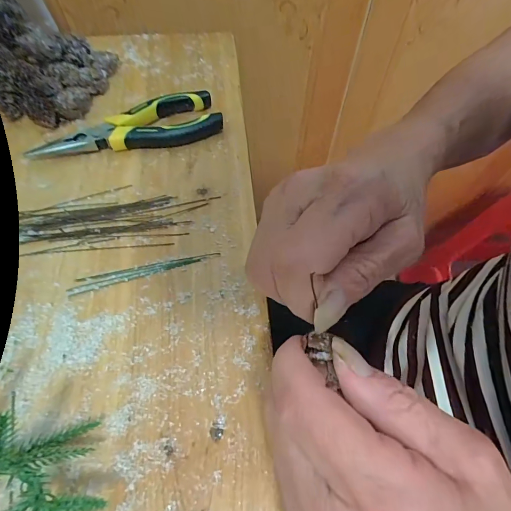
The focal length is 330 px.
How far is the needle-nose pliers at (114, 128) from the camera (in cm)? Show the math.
Edge pixels: (24, 153), (223, 120)
Physical size across the view ≈ 17.5 cm
Apparent size = √((223 − 24)² + (153 − 120)²) = 202 px
Distance = focal length × physical size ÷ apparent size = 330 × 17.5 ÷ 202 = 28.6 cm
